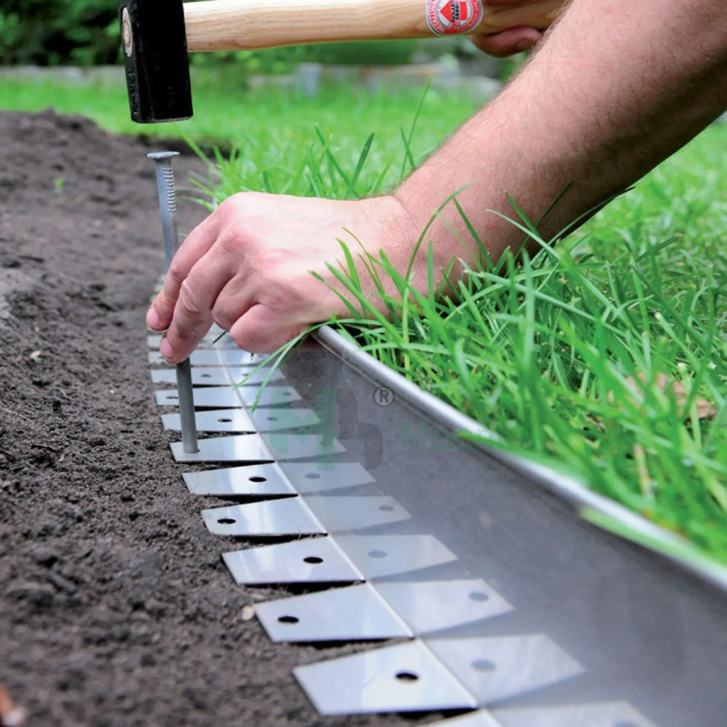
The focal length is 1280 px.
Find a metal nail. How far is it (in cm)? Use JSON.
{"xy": [168, 254], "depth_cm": 57.5}
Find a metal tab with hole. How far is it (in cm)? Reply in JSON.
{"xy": [383, 683], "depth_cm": 41.8}
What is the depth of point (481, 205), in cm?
52.7
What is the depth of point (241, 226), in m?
0.520
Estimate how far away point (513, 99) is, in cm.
52.5
